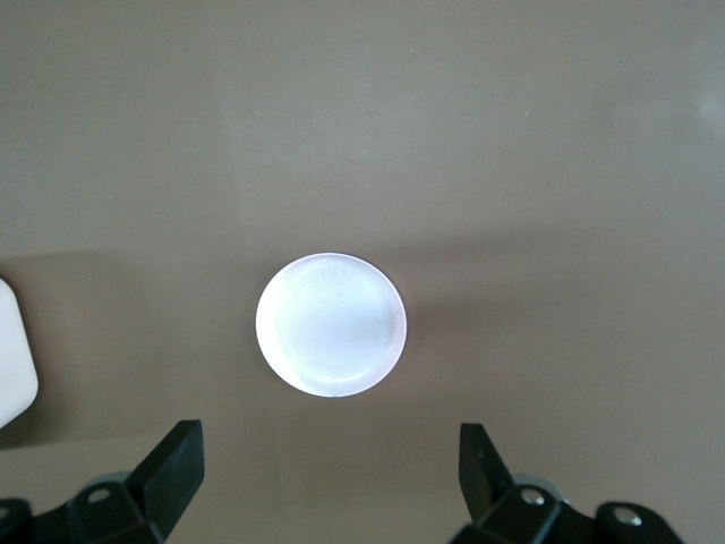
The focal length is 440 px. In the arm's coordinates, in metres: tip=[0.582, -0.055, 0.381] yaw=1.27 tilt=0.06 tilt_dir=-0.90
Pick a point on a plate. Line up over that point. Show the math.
Plate: at (331, 312)
Spot straight below the gripper: (363, 272)
Offset right in the image ≈ -0.042 m
Offset up in the image ≈ -0.052 m
Image right, in the arm's axes = (cos(yaw), sin(yaw)) = (cos(1.27), sin(1.27)) = (0.296, 0.955)
Image up, in the arm's axes = (-sin(yaw), cos(yaw)) = (-0.955, 0.296)
Move = offset right × image right + offset up × image up = -0.042 × (0.296, 0.955) + (-0.052) × (-0.955, 0.296) = (0.037, -0.056) m
New position = tip + move = (0.582, -0.055) + (0.037, -0.056) = (0.619, -0.111) m
Length of the move = √(0.037² + (-0.056)²) = 0.067 m
Lined up already (within 0.02 m)? 0.067 ≥ 0.02, so no
